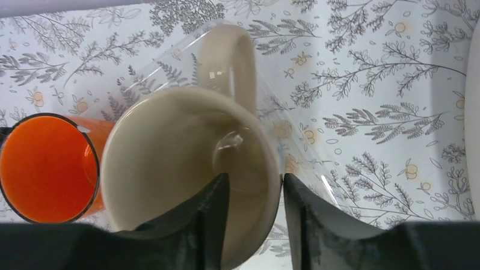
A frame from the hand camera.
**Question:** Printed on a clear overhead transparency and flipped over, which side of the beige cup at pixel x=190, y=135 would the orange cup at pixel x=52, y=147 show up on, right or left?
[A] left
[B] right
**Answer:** B

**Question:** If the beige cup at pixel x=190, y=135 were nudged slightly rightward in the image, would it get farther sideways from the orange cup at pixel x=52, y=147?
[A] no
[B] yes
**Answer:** B

